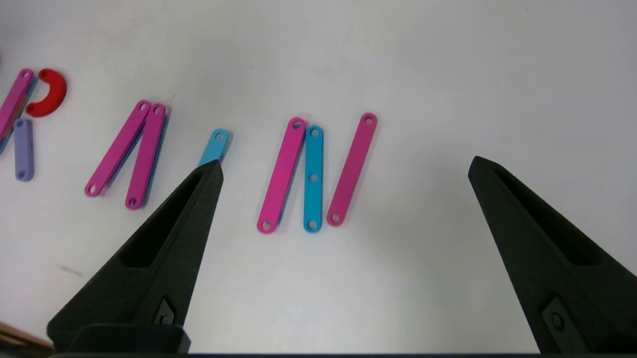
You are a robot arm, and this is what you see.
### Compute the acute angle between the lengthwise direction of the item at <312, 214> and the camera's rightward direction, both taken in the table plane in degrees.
89°

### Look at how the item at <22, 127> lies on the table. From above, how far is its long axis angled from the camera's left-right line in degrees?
73°

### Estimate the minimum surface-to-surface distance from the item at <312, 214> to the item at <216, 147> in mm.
85 millimetres

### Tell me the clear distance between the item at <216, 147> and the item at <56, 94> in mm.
225 millimetres

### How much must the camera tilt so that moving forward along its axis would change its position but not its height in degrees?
72°

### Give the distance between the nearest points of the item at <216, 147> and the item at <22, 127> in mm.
223 millimetres

